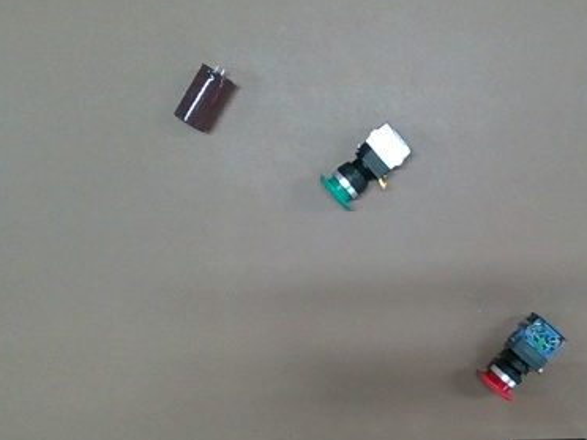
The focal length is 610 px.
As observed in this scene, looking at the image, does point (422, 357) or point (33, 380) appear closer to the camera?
point (422, 357)

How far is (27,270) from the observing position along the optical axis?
60.2 centimetres

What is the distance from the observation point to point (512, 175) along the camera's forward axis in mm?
533

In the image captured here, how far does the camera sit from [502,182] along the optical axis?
53.4 cm

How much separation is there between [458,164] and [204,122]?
22.6 cm

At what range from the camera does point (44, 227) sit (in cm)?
59.6

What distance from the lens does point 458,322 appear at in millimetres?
549

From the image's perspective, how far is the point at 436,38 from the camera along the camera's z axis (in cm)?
53.4

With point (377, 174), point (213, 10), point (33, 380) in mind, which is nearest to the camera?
point (377, 174)

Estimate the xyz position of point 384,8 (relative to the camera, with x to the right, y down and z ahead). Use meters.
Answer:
(0.080, -0.184, 0.539)

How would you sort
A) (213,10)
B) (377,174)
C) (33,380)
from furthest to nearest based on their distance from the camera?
(33,380), (213,10), (377,174)

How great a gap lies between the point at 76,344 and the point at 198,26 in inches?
12.39

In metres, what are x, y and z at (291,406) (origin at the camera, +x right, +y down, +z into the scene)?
(-0.002, 0.178, 0.577)

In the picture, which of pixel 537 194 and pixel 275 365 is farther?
pixel 275 365

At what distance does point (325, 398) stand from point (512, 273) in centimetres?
21.1

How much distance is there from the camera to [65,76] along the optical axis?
58.3 centimetres

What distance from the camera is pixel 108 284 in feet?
1.94

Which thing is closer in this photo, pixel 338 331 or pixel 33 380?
pixel 338 331

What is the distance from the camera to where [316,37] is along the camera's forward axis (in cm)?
54.9

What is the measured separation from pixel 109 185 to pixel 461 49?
0.34 m

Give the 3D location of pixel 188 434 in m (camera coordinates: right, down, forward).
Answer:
(-0.100, 0.207, 0.593)

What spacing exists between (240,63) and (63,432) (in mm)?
389

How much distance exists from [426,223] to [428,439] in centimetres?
20.8
